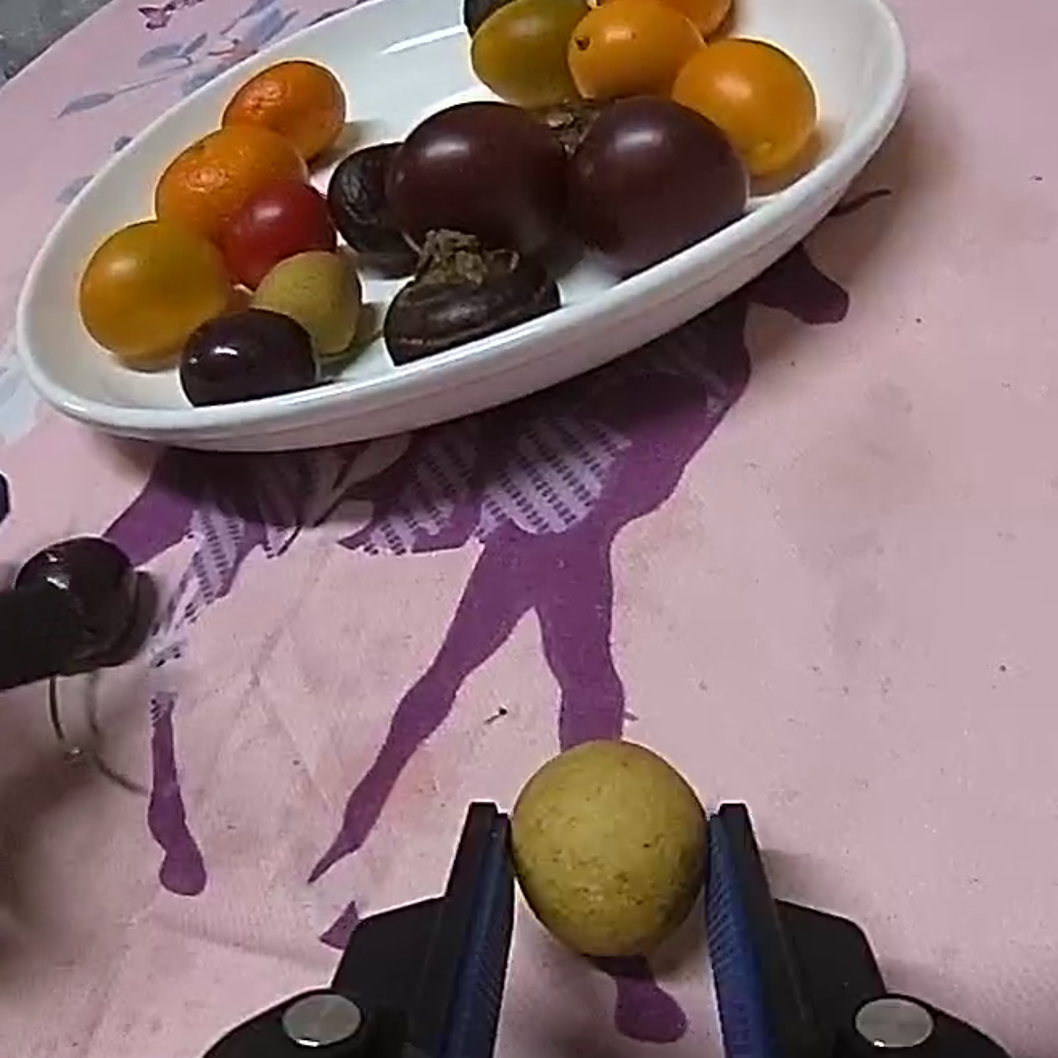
Input: the small round yellow-green fruit how wide
In centimetres, please.
Output: 2.6 cm
